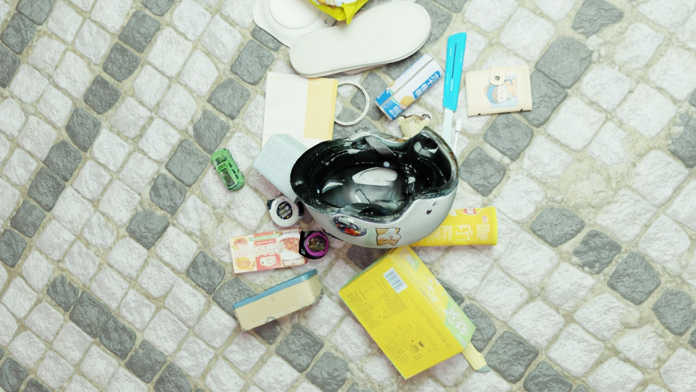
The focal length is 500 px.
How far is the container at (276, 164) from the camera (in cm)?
95.4
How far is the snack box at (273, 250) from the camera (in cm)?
101.5
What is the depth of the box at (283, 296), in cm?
98.3
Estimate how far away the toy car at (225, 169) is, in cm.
102.1
